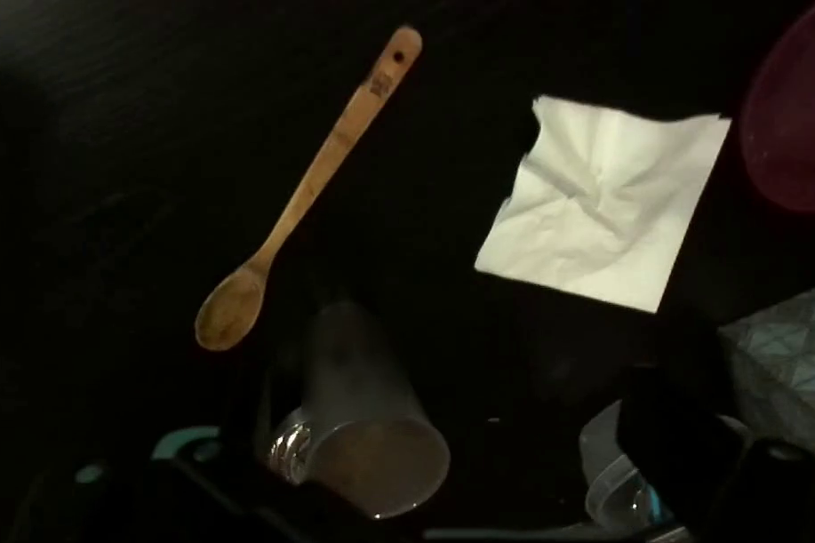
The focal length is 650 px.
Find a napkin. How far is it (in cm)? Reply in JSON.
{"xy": [595, 211], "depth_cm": 52.7}
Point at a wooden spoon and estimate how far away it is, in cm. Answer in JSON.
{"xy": [232, 305], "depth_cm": 55.8}
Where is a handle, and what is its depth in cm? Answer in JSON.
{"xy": [403, 50], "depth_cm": 45.4}
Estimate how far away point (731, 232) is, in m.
0.558
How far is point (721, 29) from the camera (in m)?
0.468
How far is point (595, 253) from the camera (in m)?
0.553
